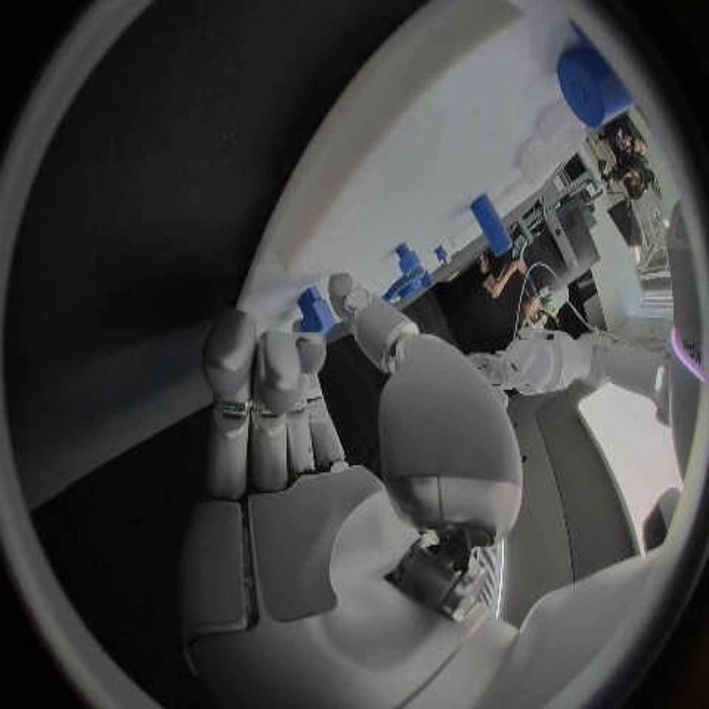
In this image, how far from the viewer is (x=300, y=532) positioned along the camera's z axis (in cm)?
6.0

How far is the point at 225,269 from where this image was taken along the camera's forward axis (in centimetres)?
7.2

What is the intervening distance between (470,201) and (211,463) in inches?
7.41

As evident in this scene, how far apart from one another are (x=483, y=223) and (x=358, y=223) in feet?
0.34

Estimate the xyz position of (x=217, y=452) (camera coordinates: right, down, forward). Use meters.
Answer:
(-0.054, 0.033, 0.068)

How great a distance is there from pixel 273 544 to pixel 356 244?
101 millimetres

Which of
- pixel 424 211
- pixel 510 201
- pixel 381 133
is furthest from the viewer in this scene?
pixel 510 201

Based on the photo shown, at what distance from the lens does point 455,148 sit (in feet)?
0.16

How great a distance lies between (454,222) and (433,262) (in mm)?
162

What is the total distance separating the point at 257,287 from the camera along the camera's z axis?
0.09 m

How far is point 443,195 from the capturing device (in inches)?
3.14

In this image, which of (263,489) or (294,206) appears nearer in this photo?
(294,206)

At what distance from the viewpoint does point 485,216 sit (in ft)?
0.34

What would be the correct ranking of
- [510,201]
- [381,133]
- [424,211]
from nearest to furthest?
[381,133]
[424,211]
[510,201]

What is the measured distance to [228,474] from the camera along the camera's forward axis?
68 millimetres

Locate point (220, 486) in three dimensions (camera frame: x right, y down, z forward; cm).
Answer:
(-5.3, 4.5, 6.6)

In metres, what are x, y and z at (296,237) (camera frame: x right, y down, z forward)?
(-0.017, -0.031, 0.061)

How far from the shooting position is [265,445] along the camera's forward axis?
80 mm

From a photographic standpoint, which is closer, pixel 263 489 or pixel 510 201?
pixel 263 489

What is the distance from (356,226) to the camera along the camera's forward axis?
68 mm

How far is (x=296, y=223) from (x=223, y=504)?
3.47 inches

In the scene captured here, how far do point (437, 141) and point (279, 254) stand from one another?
2.52 inches

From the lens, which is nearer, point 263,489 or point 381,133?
point 381,133
